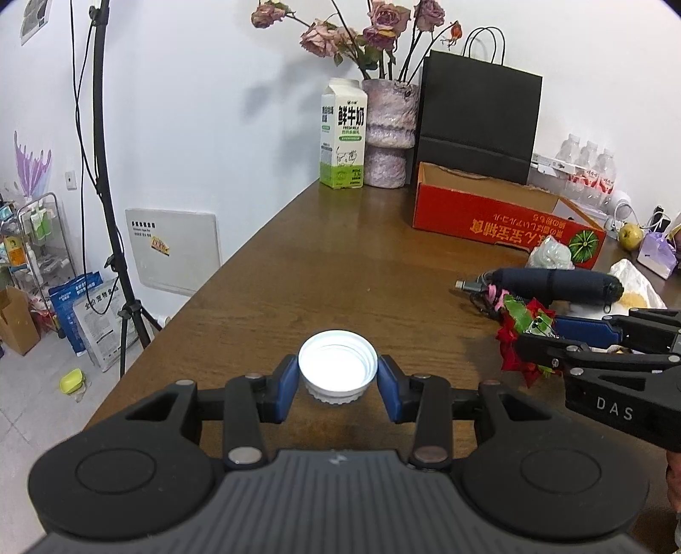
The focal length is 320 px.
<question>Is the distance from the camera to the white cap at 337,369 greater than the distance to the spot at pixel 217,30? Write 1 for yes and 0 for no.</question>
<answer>0</answer>
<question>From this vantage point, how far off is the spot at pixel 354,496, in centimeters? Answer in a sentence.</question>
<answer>The z-distance from the camera to the spot at pixel 354,496 is 4.8 cm.</answer>
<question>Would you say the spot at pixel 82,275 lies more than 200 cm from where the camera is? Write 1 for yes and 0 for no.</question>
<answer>0</answer>
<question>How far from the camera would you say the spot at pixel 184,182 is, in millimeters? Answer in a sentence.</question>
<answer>From the lens, the spot at pixel 184,182 is about 881 mm away.</answer>
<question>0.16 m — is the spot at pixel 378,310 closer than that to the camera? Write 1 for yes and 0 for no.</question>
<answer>0</answer>
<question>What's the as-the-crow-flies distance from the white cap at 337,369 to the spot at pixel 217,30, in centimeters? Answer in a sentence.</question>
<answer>Measured in 3D, the distance from the white cap at 337,369 to the spot at pixel 217,30 is 94.2 cm.</answer>
